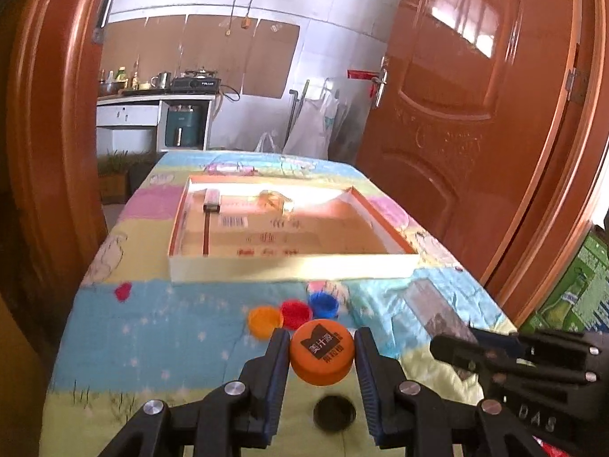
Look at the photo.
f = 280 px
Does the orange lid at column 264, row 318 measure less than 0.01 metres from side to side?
nope

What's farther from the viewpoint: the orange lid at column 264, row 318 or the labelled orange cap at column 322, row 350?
the orange lid

